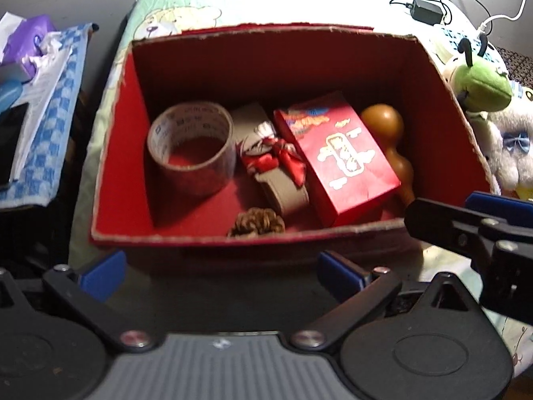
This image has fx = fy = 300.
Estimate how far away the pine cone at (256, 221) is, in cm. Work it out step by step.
Physical size ≈ 4.3 cm
Edge pixels: (235, 222), (282, 220)
Size in the image = √((282 − 235)² + (222 − 220)²) = 47 px
Depth = focal length × physical size / size in the image = 300 × 4.3 / 47 = 27.4 cm
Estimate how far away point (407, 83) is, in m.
0.276
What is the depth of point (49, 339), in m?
0.052
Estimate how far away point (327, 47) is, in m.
0.263
